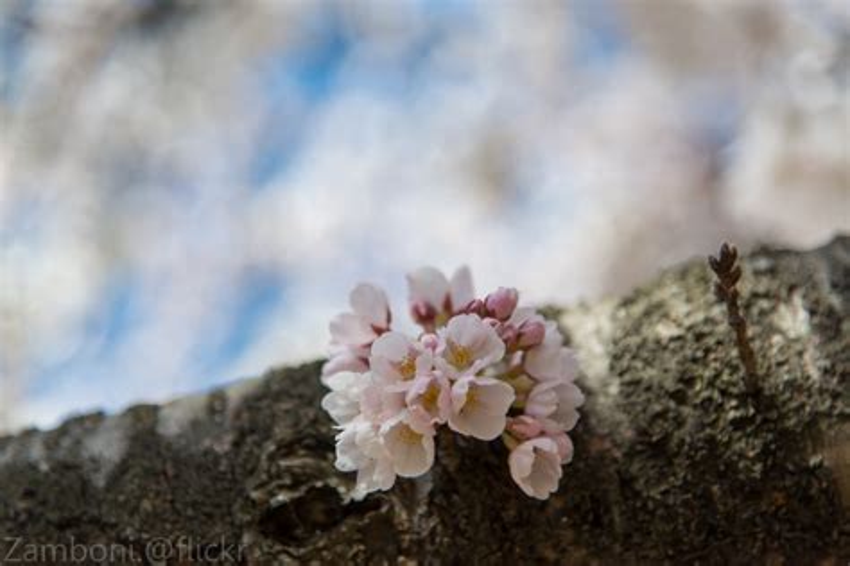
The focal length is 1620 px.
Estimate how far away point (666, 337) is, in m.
0.61
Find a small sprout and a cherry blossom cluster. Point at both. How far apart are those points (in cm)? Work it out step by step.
Small sprout: pixel (734, 310), depth ~ 57.8 cm
Cherry blossom cluster: pixel (449, 382), depth ~ 54.3 cm
Difference in the image plane ~ 10.5 cm
Depth difference = 57.8 - 54.3 = 3.5 cm
Total distance = sqrt(difference in the image plane**2 + depth difference**2) = sqrt(10.5**2 + 3.5**2) = 11.1 cm
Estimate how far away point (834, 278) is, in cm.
60.9
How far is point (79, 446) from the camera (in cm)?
63.1
